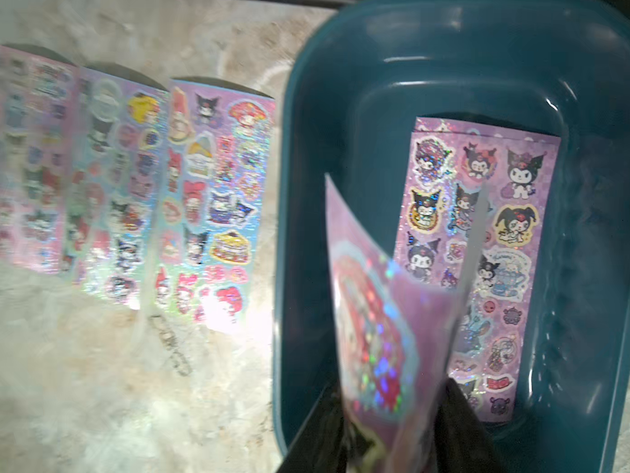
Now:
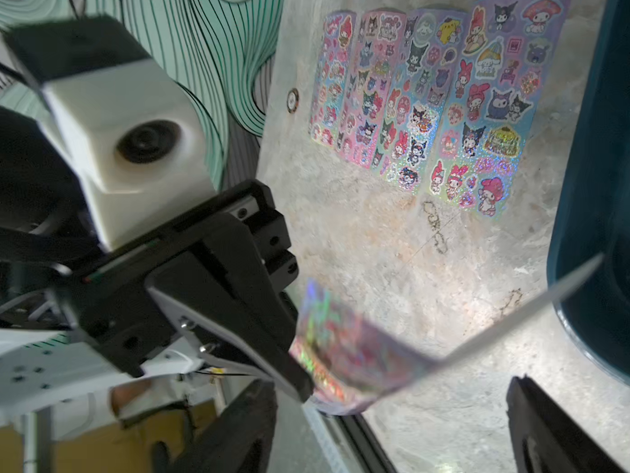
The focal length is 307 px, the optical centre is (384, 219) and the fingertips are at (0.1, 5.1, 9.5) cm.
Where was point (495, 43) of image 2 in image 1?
[204, 138]
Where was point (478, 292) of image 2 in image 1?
[235, 412]
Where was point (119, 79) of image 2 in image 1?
out of view
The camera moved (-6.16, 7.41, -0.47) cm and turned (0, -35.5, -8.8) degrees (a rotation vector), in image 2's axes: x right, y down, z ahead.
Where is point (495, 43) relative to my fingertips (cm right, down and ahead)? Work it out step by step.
Match in image 1: (204, 138)
Lens distortion: small, but non-square pixels can throw off triangulation
Depth: about 25.6 cm
Right of the camera: about 9.3 cm
Down from the camera: about -13.7 cm
Offset = (right, down, depth) - fingertips = (9.3, -13.7, 25.6) - (0.1, 5.1, 9.5) = (9.2, -18.8, 16.1) cm
If I closed now, would that point be between the fingertips? no
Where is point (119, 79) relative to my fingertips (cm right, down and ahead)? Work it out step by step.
Match in image 1: out of view, so can't triangulate
Depth: about 10.4 cm
Right of the camera: about -9.0 cm
Down from the camera: about -4.4 cm
Offset = (right, down, depth) - fingertips = (-9.0, -4.4, 10.4) - (0.1, 5.1, 9.5) = (-9.1, -9.5, 0.9) cm
If I closed now, would that point be between the fingertips? no
